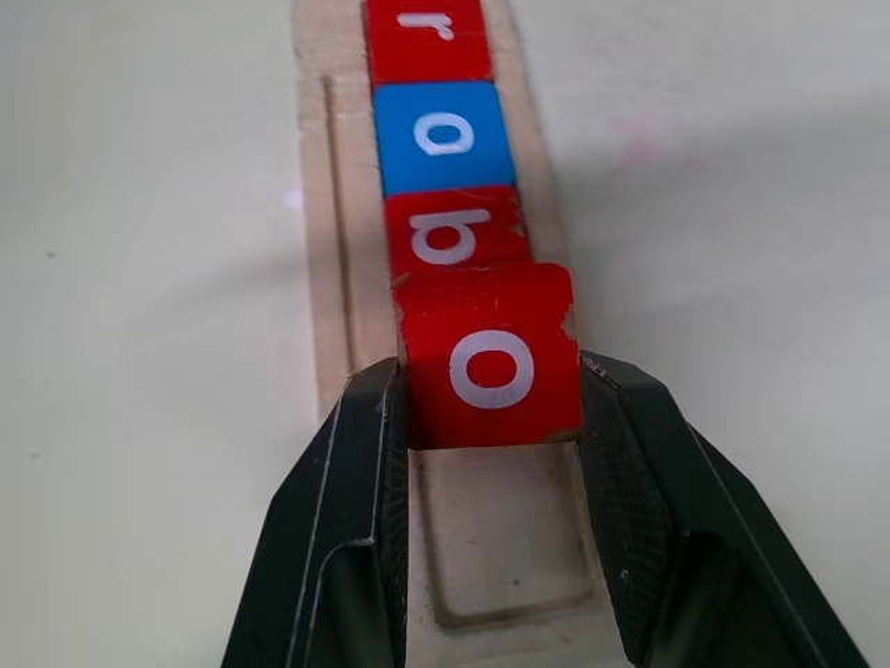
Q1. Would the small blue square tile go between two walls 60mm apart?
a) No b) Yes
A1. b) Yes

